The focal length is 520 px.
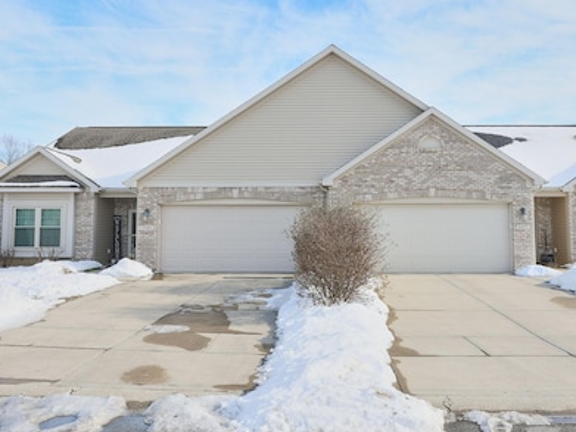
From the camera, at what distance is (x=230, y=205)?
16467 mm

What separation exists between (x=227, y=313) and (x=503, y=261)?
9163 millimetres

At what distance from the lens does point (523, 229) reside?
49.0ft

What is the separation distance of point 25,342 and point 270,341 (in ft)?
11.4

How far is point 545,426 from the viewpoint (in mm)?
4689

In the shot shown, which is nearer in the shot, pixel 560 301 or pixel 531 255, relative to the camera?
pixel 560 301

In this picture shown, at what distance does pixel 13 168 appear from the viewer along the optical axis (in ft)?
60.1

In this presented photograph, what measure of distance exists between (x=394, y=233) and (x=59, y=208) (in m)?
11.1

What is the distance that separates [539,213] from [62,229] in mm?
16539

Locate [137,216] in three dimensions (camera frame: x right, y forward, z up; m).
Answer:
(-4.66, 16.75, 0.03)

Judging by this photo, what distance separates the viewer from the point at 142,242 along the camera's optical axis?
16532mm

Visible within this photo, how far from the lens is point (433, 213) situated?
15.3 meters

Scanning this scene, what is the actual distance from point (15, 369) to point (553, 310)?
8.99 m

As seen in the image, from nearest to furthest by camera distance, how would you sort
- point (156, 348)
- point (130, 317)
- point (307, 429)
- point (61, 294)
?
point (307, 429), point (156, 348), point (130, 317), point (61, 294)

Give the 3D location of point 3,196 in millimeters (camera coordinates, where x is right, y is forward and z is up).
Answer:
(-9491, 18313, 688)

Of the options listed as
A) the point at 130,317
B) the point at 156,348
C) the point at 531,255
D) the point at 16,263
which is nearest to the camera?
the point at 156,348

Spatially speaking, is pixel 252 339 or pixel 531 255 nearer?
pixel 252 339

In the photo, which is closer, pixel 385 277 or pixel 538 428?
pixel 538 428

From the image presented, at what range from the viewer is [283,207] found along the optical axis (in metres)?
16.3

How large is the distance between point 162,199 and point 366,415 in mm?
12874

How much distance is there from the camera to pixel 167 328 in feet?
28.9

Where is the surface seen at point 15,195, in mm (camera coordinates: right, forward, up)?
(-9064, 18210, 733)

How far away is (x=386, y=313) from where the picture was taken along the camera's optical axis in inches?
374
